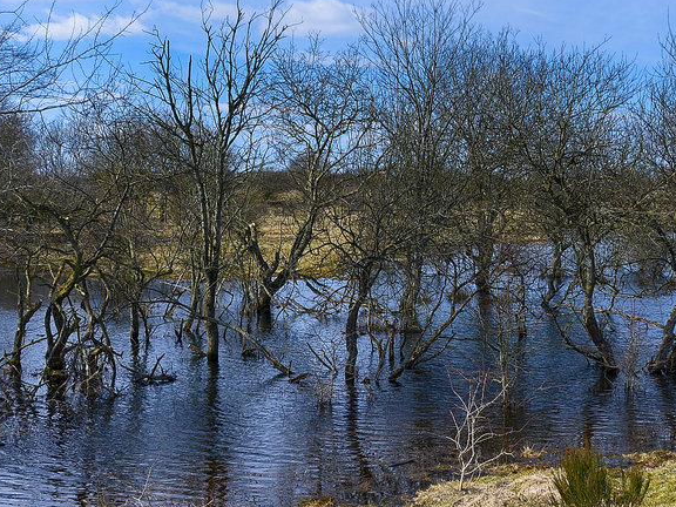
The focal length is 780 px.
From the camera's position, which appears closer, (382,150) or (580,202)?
(580,202)

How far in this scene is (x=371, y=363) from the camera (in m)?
18.6

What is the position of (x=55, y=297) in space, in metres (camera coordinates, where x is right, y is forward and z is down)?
(-5.70, 16.23, 0.89)

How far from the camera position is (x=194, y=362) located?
19.5 m

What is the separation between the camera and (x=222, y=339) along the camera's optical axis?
2286cm

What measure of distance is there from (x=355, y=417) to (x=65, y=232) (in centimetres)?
675

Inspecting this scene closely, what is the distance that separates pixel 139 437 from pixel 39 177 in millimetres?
5433

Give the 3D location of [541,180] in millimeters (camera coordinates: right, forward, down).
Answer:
(4572, 17104, -1643)

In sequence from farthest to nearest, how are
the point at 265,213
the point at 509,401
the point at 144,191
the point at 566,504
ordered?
the point at 265,213
the point at 144,191
the point at 509,401
the point at 566,504

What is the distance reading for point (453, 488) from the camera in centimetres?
973

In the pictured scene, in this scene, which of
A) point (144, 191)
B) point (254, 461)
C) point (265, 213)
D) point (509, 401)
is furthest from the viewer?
point (265, 213)

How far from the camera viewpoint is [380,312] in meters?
16.3

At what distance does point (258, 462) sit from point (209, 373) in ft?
21.9

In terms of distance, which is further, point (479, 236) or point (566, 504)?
point (479, 236)

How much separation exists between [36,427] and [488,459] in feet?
26.2

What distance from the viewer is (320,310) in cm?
1686

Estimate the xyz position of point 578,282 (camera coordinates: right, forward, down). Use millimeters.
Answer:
(5400, 17138, 643)

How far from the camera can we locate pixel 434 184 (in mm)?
20285

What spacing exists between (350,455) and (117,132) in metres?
10.1

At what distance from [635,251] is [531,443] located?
30.1ft

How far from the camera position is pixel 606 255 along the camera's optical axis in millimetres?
19061

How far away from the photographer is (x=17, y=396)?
1522cm

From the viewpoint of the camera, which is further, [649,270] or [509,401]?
[649,270]
